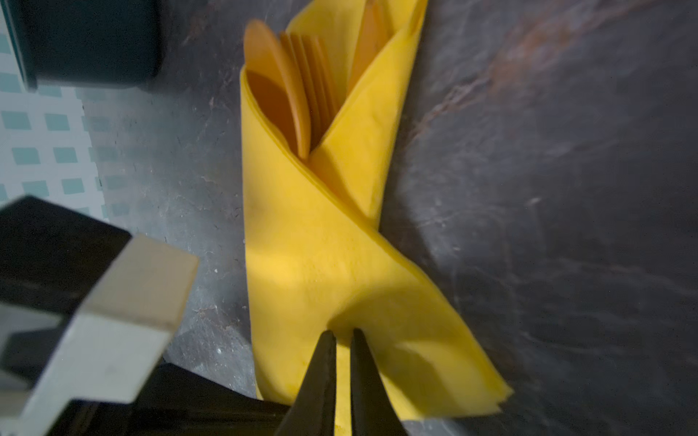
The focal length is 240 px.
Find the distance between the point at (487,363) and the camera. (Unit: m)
Looks like 0.070 m.
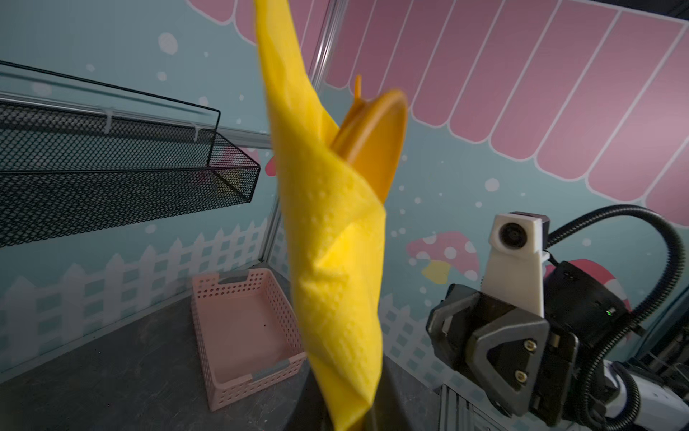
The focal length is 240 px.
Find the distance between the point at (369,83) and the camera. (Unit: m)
Looks like 0.702 m.
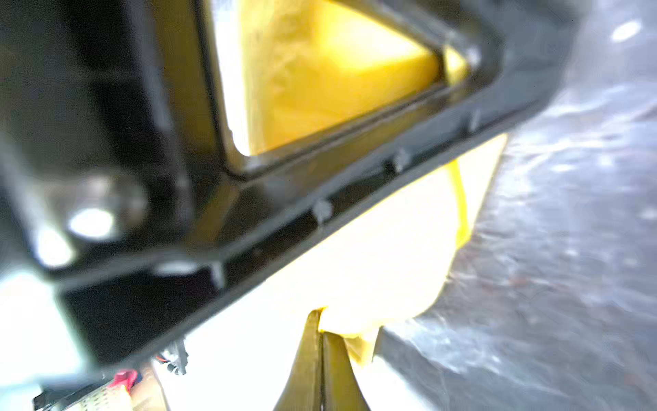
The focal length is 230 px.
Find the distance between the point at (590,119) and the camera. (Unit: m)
Looks like 0.043 m.
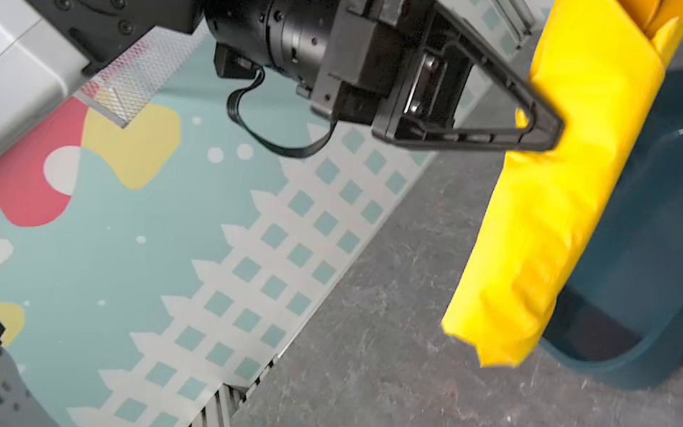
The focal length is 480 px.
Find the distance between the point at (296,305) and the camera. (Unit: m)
Looks like 0.810 m.
